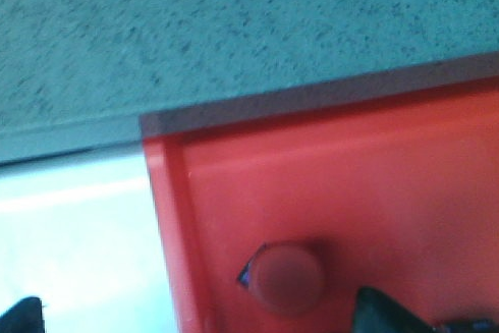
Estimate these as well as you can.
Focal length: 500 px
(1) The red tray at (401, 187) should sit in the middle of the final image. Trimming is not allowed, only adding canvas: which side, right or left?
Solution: right
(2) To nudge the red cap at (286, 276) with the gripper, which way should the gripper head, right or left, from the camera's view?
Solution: right
